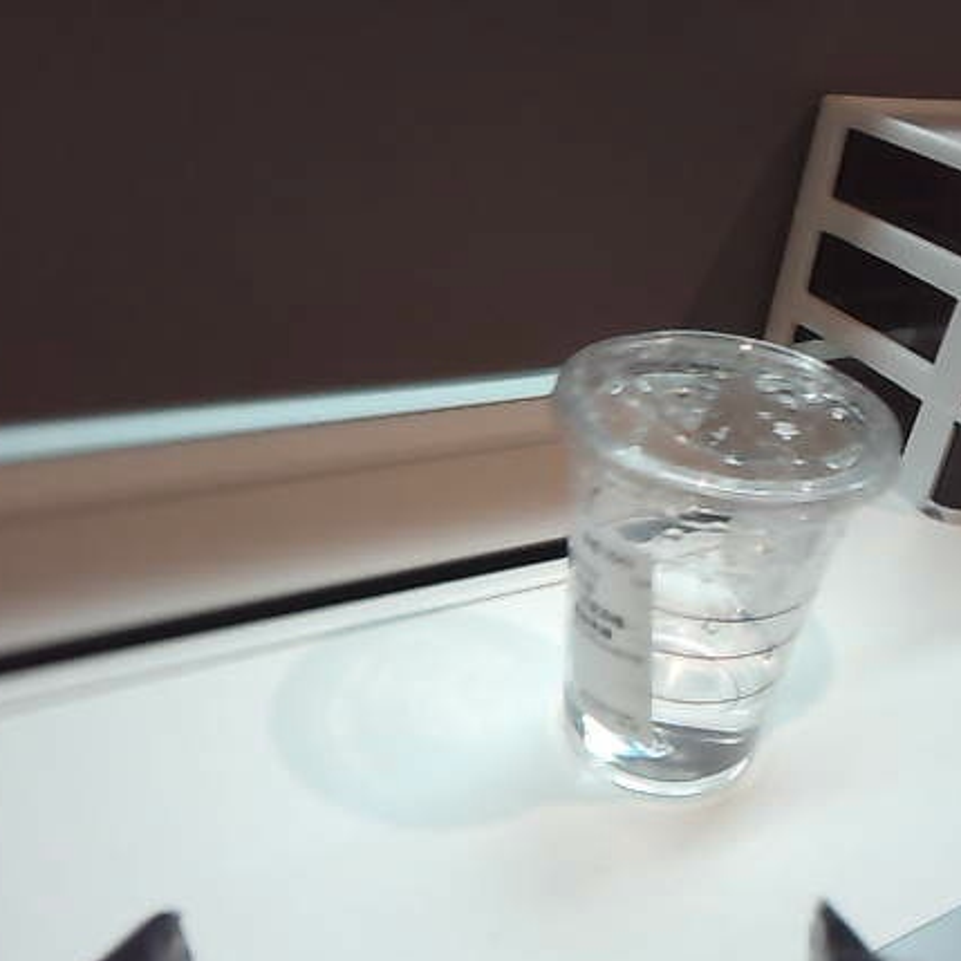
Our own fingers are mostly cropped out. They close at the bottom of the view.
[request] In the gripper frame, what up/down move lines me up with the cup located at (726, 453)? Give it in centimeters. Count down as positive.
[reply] +2.4
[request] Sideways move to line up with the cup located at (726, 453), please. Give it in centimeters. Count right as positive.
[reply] +4.0
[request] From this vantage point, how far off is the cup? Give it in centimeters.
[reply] 25.2
